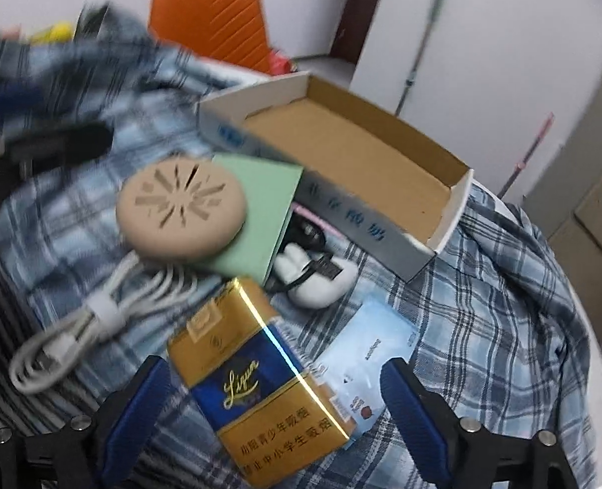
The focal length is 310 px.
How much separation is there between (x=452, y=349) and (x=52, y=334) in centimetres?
25.6

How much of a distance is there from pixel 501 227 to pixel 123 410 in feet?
1.239

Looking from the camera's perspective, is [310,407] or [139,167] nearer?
[310,407]

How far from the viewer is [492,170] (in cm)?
115.6

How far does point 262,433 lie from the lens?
0.108 meters

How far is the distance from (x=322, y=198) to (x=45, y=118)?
13.05 inches

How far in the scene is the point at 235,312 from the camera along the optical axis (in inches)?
5.02

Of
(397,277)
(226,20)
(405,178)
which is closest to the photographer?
(397,277)

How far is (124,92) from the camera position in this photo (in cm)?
29.2

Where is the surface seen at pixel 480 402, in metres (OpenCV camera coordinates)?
(0.135, 0.109, 0.173)

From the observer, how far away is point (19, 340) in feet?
0.332

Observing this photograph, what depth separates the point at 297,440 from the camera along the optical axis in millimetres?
102

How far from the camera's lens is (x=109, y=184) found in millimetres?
213

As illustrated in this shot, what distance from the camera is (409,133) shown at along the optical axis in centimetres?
33.6

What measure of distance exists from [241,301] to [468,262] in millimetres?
238

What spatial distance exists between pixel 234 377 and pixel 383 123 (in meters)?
0.334

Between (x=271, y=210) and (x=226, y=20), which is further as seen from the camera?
(x=226, y=20)

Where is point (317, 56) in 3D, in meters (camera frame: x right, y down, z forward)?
(0.258, -2.412, 3.390)

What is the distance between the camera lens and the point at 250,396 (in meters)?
0.114

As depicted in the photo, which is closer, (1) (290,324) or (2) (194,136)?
(1) (290,324)

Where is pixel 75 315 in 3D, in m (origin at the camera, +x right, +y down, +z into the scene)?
(-0.113, 0.034, 0.121)

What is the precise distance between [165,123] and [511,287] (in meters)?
0.407

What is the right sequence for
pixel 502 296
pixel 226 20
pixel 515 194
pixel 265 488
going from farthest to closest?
1. pixel 515 194
2. pixel 226 20
3. pixel 502 296
4. pixel 265 488
